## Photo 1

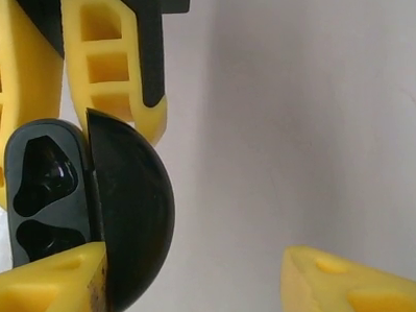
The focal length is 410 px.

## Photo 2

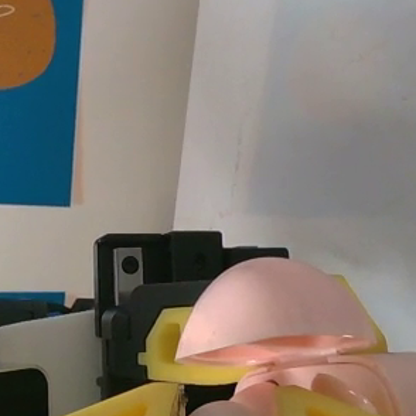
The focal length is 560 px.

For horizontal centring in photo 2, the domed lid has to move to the left.
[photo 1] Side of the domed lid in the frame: left.
